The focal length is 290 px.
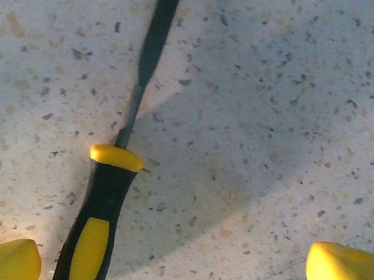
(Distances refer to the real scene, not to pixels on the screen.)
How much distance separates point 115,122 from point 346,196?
0.330 feet

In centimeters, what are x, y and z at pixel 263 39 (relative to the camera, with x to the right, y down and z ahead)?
(2.7, -3.6, 10.7)

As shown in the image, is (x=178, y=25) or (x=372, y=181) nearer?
(x=178, y=25)

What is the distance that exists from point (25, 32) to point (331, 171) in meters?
0.123

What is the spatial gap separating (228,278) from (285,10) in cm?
10.4

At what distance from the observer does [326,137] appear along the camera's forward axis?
11.9 centimetres

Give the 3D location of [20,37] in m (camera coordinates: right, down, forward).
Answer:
(-0.051, -0.032, 0.086)

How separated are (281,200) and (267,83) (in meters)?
0.046

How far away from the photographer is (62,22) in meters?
0.089

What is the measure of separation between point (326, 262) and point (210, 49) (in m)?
0.077

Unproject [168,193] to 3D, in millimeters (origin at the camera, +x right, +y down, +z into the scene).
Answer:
(-7, 20, 104)

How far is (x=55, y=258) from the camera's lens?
0.095 metres

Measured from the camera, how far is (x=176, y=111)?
0.333ft

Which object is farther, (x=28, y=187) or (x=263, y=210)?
(x=263, y=210)

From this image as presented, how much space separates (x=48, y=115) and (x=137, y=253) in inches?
2.27

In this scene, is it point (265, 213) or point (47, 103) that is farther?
point (265, 213)

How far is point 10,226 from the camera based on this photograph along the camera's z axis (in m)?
0.090

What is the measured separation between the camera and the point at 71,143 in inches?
3.66

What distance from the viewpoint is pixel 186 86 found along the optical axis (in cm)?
10.1

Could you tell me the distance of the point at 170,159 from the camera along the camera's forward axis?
102 mm

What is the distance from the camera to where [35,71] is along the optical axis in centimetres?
8.8
